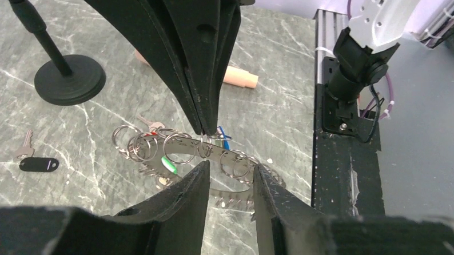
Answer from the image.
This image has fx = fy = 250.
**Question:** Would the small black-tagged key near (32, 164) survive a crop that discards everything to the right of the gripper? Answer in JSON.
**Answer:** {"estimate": "yes"}

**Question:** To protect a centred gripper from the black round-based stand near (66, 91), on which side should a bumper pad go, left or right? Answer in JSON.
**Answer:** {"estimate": "left"}

